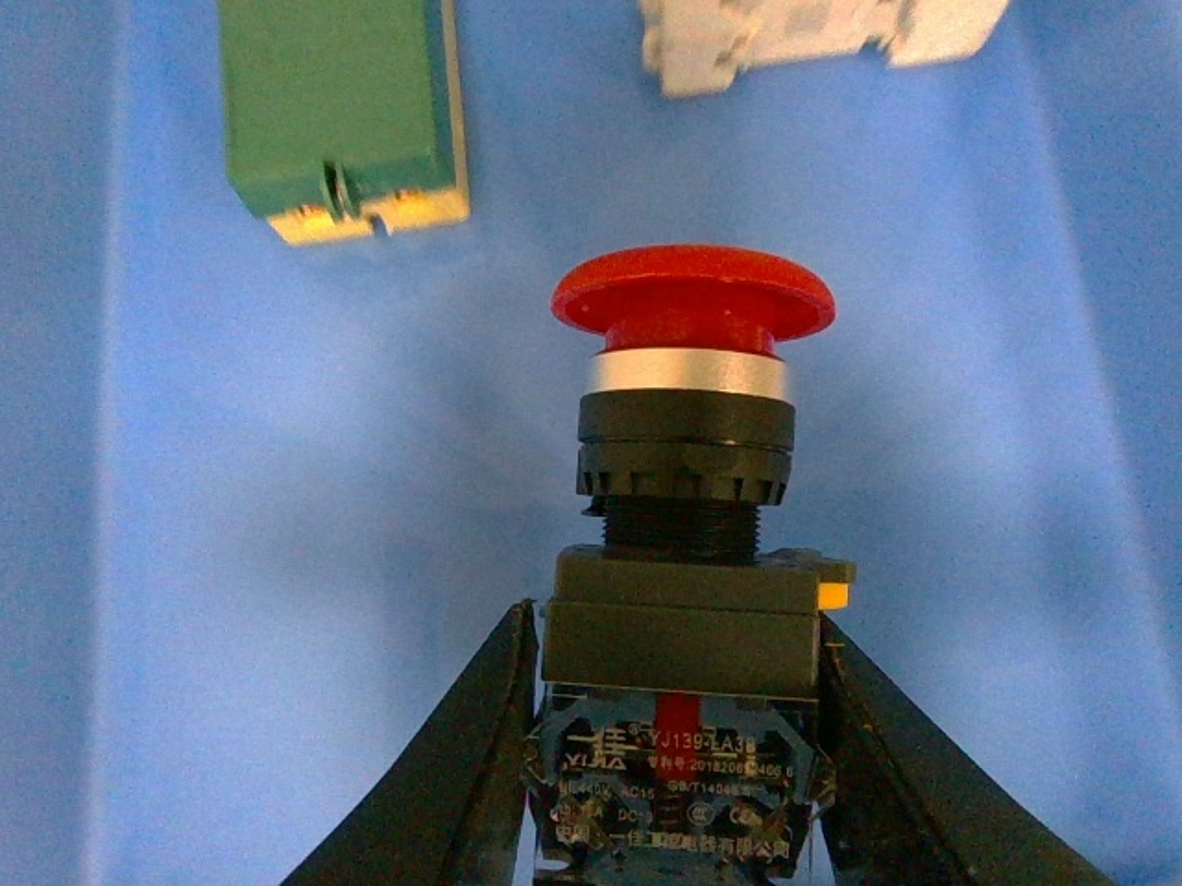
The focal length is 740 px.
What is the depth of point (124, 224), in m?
0.172
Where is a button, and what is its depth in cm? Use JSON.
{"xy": [687, 464], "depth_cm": 8.3}
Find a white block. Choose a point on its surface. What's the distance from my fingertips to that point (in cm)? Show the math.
Where the fingertips would meet: pixel (655, 609), depth ≈ 10.2 cm
White block: pixel (813, 28), depth ≈ 15.4 cm
Forward = object depth - fingertip depth = 15.4 - 10.2 = 5.2 cm
Right of the fingertips ≈ 3.8 cm
Down from the fingertips ≈ -11.1 cm
Distance = √(forward² + right² + down²) = √(5.2² + 3.8² + (-11.1)²) = 12.8 cm
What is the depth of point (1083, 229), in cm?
15.5
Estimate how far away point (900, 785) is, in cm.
6.9
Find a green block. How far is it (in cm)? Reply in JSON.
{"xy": [342, 109], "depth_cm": 14.0}
